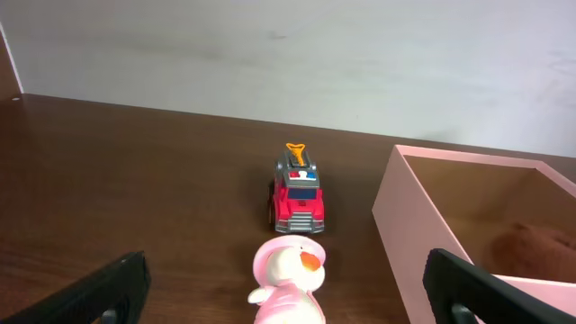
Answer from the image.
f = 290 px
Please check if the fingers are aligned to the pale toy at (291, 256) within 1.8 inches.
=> Nope
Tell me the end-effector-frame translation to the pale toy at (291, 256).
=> Right: 0.1 inches, down: 4.4 inches, forward: 4.7 inches
